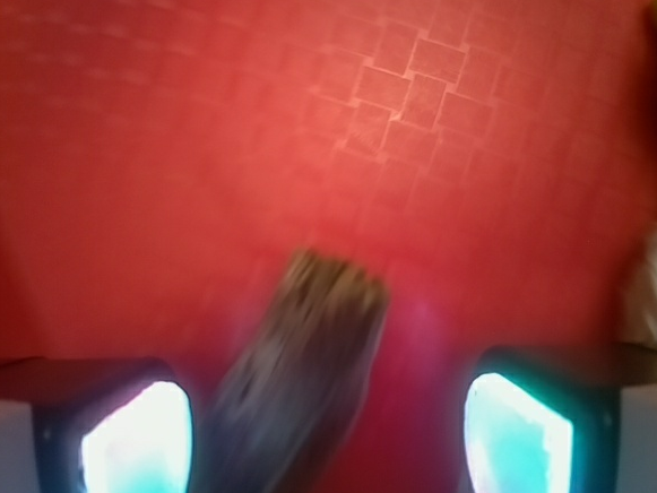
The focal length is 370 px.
Q1. How far is the surface at <210, 7> away from the wood chip at pixel <300, 383> (millimetres)? No need to be exact.
A1. 100 millimetres

Q2. What distance is the surface at <308, 417> from the camera at (millimetres)? No need to be exact.
A2. 90 millimetres

Q3. If I'm looking through this camera, how far away is the surface at <210, 7> (millimetres)? No need to be exact.
A3. 94 millimetres

Q4. If I'm looking through this camera, how far away is the wood chip at pixel <300, 383> (millimetres)? No need to be exact.
A4. 90 millimetres

Q5. Estimate the camera's range to the surface at <287, 19>. In millimetres, please. No need to be exact.
A5. 95 millimetres

Q6. Find the distance between the surface at <11, 216> and the camera. In millimetres, please. No need to be exact.
A6. 95 millimetres

Q7. what is distance of the surface at <617, 76> to the camera
In millimetres, please. No need to be exact.
A7. 95 millimetres

